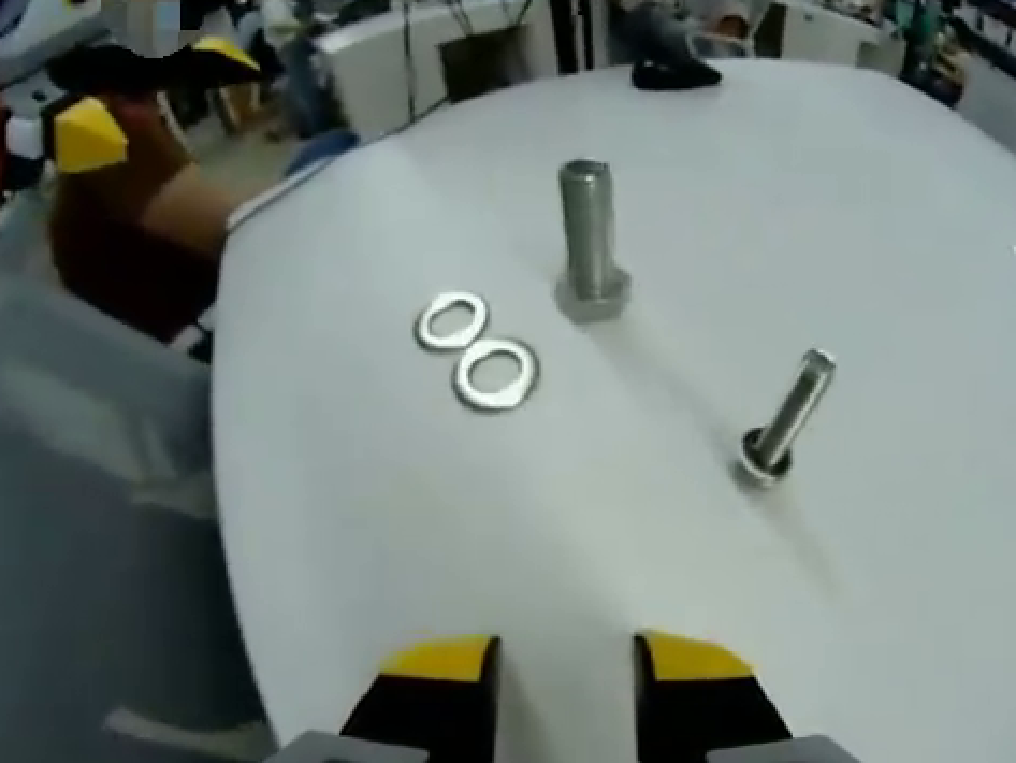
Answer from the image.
**With a barrier placed midway between the small washer seen at (508, 396) and the silver bolt seen at (765, 448), which side of it in the image, left or right, would the arm reach to grab the small washer seen at (508, 396)?**
left

**In a horizontally flipped copy of this photo, is the small washer seen at (508, 396) to the right or left of the silver bolt seen at (765, 448)?**
right

